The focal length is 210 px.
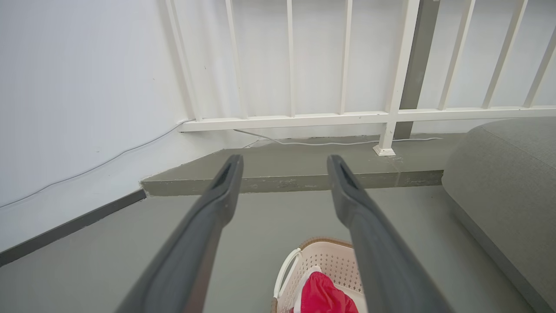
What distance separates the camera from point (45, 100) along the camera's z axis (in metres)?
0.578

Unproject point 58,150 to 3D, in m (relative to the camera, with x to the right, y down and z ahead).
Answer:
(-0.685, 0.005, 0.635)

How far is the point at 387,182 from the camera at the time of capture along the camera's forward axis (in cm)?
81.8

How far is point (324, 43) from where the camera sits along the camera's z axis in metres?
0.946

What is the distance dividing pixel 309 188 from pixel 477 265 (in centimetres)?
52.6

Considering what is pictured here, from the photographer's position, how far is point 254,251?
627 mm

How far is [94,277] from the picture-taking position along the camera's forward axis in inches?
22.61

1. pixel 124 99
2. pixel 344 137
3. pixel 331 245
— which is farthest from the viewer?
pixel 344 137

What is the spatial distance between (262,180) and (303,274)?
1.354 ft

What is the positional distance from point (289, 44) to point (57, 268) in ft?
3.328

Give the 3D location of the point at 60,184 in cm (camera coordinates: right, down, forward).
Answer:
(-71.1, 11.5, 66.6)

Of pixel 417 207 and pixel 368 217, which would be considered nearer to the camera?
pixel 368 217

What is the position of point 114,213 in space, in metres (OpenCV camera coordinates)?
(-0.626, 0.247, 0.800)

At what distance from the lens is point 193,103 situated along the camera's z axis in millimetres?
831

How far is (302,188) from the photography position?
32.97 inches

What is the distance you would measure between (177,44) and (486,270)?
1.133m

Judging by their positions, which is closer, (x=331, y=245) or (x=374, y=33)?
(x=331, y=245)

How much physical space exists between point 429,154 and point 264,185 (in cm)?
70.7

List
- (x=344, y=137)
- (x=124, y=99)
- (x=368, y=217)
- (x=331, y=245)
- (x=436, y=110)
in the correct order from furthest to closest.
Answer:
(x=344, y=137) > (x=436, y=110) > (x=124, y=99) > (x=331, y=245) > (x=368, y=217)

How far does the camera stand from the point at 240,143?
42.16 inches

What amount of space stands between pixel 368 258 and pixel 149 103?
87.8 cm

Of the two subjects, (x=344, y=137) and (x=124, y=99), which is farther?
(x=344, y=137)

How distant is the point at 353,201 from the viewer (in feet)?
0.259
